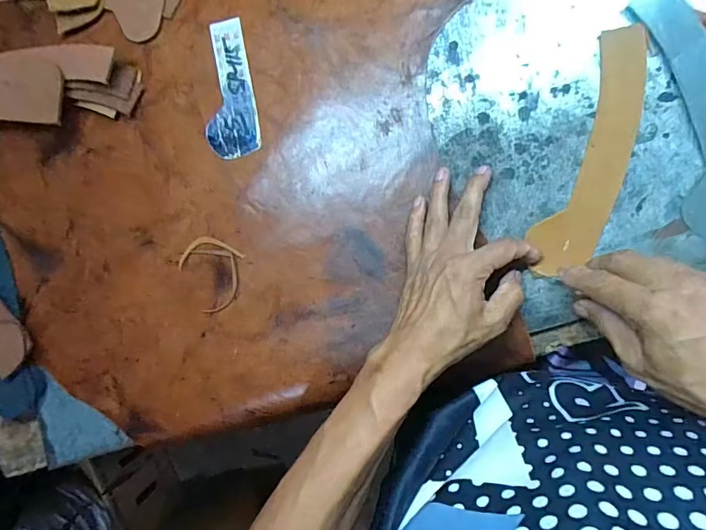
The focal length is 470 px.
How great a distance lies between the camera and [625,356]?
0.314 m

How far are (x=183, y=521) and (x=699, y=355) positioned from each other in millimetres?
1487

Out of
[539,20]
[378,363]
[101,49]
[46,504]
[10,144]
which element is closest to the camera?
[378,363]

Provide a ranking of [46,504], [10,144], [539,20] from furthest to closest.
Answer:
1. [46,504]
2. [10,144]
3. [539,20]

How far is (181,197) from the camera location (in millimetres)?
462

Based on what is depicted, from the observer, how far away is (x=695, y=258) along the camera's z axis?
364 millimetres

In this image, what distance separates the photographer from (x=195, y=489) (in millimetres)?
1435

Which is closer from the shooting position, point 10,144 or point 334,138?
point 334,138

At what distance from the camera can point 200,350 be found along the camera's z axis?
463 mm

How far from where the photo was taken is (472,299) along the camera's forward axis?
348 millimetres

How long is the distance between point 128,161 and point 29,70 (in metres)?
0.111

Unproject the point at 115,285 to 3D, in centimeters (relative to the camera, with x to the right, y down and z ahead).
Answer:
(-24.3, 2.1, 48.5)

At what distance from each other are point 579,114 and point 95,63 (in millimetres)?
429

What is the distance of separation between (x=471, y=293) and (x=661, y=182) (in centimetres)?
17.9

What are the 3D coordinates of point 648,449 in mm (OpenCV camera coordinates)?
(168, 105, 264)

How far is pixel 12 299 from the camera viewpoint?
0.491 meters

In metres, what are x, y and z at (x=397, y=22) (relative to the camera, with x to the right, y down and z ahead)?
(0.038, -0.211, 0.413)

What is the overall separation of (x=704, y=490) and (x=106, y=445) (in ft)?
1.666

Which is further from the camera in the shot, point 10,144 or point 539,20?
point 10,144

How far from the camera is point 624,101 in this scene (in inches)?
14.70

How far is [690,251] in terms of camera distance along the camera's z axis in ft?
1.195

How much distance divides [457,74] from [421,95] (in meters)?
0.034

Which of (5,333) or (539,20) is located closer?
(539,20)
